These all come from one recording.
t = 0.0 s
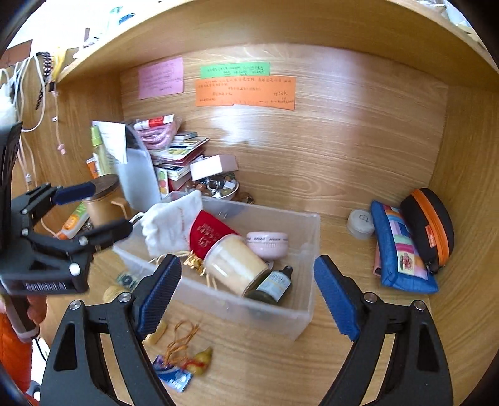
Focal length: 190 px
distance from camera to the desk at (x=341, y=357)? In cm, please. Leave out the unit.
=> 16
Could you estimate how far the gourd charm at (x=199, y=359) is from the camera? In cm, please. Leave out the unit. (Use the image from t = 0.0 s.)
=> 16
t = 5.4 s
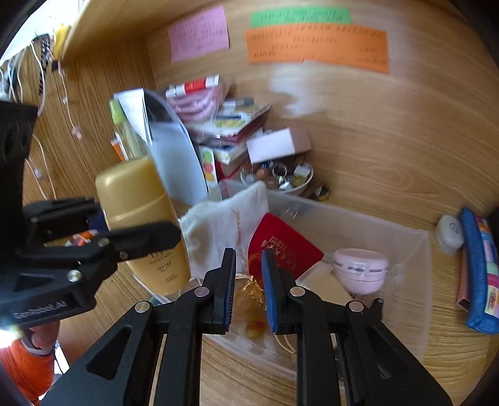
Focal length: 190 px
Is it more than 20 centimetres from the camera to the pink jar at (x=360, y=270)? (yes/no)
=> No.
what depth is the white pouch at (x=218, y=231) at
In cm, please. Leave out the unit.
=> 19
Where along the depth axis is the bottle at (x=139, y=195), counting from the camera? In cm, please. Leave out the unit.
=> 10
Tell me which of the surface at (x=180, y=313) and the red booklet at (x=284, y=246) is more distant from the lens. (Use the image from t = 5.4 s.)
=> red booklet at (x=284, y=246)
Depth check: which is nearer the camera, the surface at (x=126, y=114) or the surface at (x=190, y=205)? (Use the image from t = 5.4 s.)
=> surface at (x=126, y=114)
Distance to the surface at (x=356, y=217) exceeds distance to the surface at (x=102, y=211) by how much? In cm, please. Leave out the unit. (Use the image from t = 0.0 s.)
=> 7
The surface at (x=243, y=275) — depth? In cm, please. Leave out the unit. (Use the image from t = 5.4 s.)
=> 19
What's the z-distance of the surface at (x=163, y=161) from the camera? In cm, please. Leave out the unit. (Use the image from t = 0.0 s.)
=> 34
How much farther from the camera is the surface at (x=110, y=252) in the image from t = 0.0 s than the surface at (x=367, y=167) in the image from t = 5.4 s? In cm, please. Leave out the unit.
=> 5
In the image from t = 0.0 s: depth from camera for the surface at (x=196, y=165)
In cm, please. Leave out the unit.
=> 37
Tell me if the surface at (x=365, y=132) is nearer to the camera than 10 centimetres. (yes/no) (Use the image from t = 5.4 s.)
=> No.
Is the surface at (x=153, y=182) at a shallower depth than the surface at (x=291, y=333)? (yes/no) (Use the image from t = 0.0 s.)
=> No.
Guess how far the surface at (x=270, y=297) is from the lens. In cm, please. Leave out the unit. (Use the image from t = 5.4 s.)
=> 8
